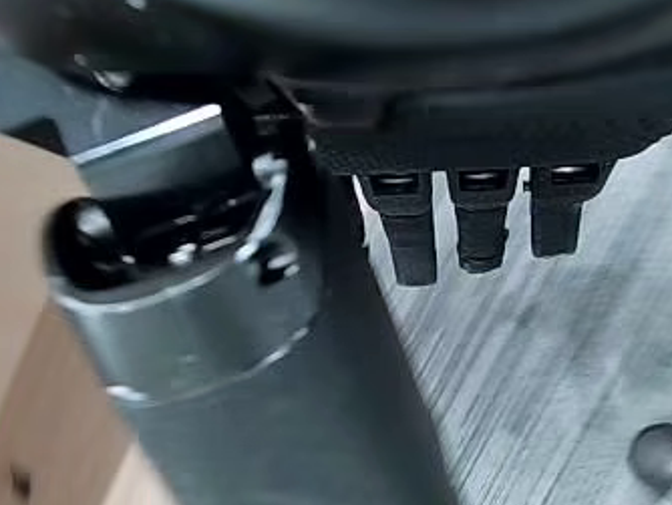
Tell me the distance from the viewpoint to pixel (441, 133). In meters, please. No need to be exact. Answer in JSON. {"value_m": 0.07}
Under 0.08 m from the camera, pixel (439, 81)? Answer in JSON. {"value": true}
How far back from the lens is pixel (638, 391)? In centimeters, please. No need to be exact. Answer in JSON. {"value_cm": 53}
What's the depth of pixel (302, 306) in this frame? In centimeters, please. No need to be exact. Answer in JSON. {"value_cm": 7}
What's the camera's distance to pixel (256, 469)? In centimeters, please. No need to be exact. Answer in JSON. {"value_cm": 7}
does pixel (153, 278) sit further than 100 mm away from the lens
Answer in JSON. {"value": false}
